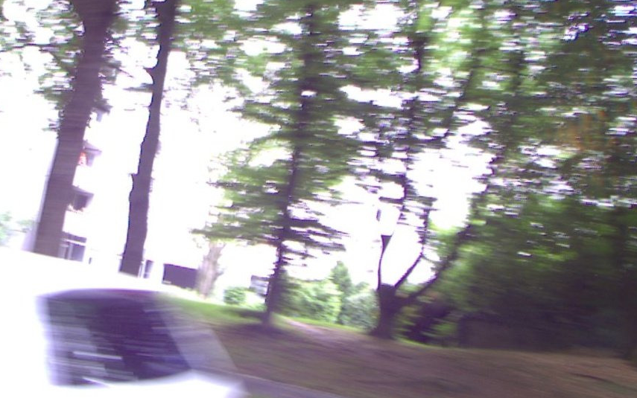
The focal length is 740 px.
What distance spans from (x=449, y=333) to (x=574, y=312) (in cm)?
307

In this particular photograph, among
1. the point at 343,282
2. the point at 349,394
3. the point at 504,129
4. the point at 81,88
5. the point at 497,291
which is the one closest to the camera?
the point at 81,88

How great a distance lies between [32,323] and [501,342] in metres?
16.1

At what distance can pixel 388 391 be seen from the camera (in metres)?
11.8

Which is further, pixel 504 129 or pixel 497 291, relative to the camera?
pixel 497 291

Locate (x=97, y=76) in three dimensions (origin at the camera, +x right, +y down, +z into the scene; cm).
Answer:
(-223, -120, 730)

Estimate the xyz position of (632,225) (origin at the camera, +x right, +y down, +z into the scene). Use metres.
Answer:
(6.61, 0.60, 17.46)

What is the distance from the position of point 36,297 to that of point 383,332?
605 inches

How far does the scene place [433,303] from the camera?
21637mm

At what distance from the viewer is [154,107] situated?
15.0 meters

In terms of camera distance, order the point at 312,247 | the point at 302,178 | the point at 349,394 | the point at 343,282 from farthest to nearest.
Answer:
the point at 343,282, the point at 302,178, the point at 312,247, the point at 349,394

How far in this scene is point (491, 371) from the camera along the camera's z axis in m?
13.8

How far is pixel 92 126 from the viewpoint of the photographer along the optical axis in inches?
286

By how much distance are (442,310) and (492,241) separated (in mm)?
4760

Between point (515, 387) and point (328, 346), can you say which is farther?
point (328, 346)

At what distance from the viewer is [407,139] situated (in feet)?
54.4

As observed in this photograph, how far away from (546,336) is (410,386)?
571cm

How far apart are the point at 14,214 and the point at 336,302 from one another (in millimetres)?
21390

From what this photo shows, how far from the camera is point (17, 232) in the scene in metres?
40.0

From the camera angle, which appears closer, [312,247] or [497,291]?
[312,247]

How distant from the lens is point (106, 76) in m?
7.41

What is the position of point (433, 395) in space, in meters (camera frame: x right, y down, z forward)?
(1.78, 3.00, 11.96)

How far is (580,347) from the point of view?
16.5m
